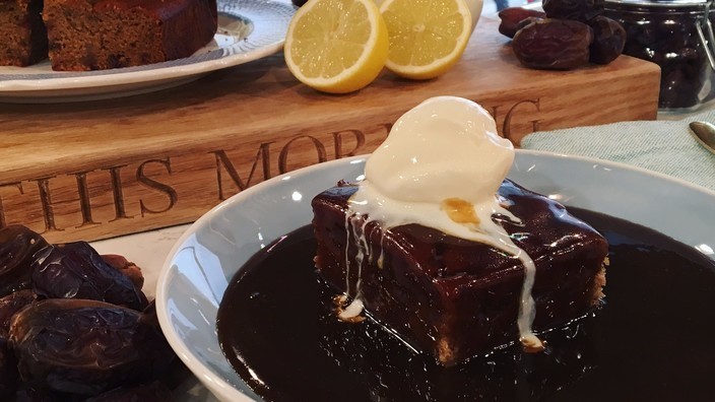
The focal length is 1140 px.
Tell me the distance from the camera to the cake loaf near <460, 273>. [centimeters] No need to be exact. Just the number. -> 34
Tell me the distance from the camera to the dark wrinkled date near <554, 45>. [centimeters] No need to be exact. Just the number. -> 58
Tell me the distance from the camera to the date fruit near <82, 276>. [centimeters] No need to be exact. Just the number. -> 37
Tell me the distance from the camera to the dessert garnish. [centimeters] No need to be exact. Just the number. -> 37
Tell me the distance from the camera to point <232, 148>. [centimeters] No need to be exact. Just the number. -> 50
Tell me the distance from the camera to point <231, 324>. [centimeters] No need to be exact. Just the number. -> 36
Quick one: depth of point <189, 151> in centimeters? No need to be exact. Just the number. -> 49
